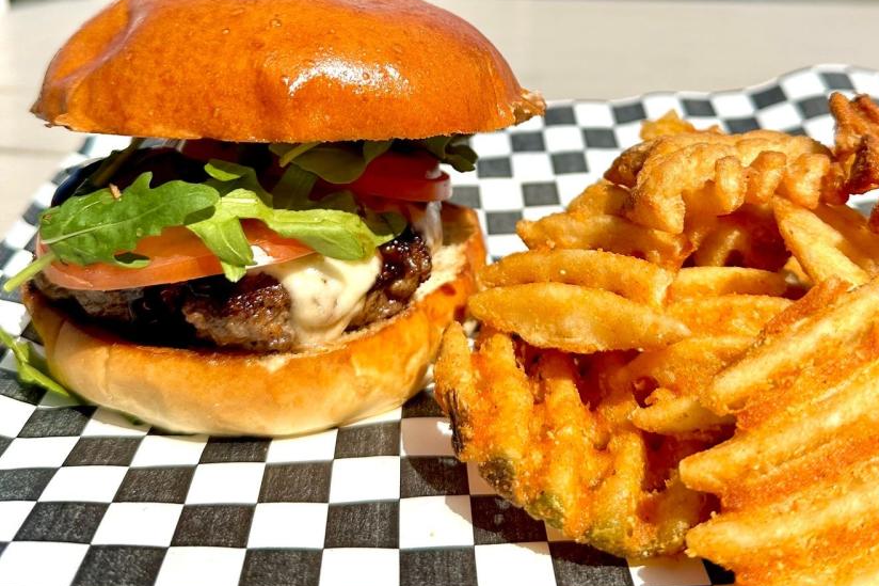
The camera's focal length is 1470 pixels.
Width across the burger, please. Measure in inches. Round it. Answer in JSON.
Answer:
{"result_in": 5}
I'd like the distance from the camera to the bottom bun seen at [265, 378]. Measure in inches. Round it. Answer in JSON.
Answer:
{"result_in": 13}
